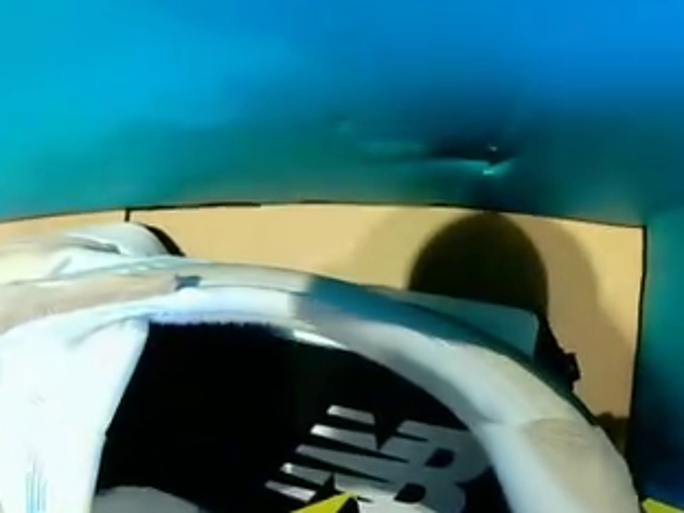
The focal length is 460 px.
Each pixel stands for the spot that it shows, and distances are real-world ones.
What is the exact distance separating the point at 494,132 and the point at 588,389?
0.107 meters

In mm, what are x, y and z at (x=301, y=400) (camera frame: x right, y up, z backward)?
(-12, -37, -117)

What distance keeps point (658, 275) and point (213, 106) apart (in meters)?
0.148

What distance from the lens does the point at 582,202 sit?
13.3cm

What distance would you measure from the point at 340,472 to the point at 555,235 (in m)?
0.110

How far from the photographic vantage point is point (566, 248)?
0.153 metres

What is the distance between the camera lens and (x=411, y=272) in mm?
162

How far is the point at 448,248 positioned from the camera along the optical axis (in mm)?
161

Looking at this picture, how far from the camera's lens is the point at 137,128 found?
0.107m

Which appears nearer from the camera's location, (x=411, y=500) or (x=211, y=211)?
(x=411, y=500)

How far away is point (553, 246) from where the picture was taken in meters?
0.154

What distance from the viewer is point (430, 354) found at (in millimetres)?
70

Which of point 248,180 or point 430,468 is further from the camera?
point 248,180

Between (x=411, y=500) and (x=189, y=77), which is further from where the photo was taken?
(x=411, y=500)

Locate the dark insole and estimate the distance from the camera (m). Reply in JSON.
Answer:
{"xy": [386, 463], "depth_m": 0.109}

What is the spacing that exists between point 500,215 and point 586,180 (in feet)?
0.149

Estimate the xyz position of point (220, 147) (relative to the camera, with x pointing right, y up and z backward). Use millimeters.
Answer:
(-34, 30, -121)

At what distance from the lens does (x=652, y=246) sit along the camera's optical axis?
139 mm
